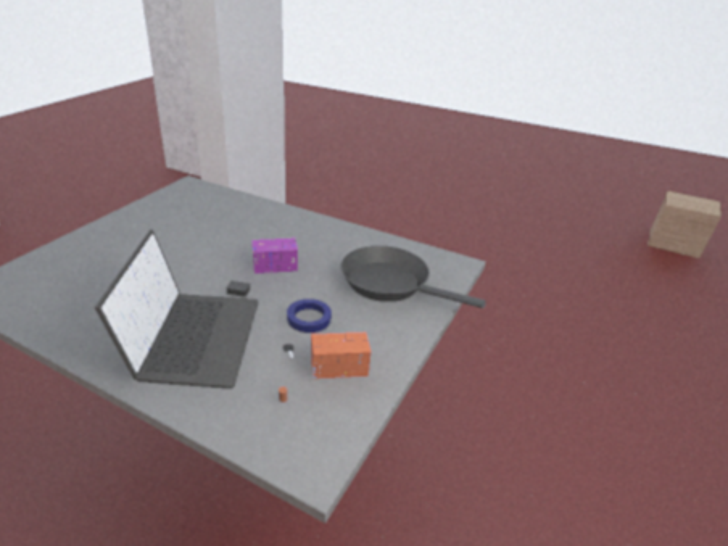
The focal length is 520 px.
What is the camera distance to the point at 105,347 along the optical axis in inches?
44.81

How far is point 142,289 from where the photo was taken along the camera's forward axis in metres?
1.123

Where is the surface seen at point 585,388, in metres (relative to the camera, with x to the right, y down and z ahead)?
(0.876, 0.466, 2.163)

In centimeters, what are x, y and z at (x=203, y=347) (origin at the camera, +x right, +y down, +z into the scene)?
(-36.4, 16.8, 114.8)

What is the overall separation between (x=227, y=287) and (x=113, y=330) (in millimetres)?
381

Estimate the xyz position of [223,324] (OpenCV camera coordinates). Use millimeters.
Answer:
(-339, 124, 1222)

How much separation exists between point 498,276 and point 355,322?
1.703 meters

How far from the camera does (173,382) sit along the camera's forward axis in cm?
105.4

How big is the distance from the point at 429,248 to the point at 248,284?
0.575m

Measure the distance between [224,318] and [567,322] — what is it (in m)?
1.817

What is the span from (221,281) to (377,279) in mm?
428

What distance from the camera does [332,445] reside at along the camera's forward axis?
0.971m

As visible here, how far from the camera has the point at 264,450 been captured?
94.6 cm

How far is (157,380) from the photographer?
1.053m

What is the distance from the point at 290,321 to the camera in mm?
1243

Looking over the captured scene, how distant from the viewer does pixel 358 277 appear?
1.450 metres

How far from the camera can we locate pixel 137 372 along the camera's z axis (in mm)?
1056

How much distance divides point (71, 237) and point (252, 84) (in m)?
1.224
